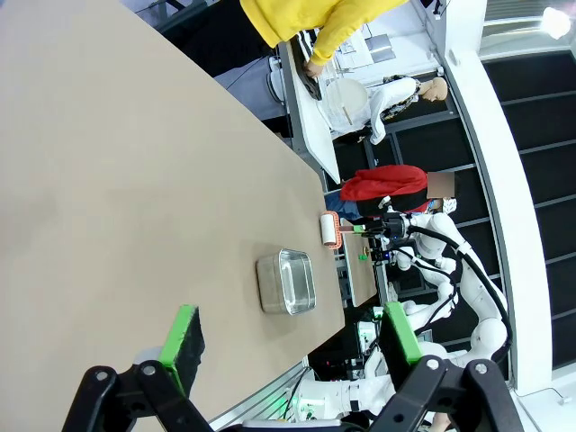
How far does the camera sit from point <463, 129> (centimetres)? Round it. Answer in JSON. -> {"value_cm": 430}
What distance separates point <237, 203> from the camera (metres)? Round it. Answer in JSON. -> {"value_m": 0.59}
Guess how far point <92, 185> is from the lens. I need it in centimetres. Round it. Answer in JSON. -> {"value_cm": 30}
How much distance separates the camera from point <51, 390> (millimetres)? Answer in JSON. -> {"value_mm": 200}
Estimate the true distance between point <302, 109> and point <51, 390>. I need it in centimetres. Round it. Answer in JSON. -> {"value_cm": 133}
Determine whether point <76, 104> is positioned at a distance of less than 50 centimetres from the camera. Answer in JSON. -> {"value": true}
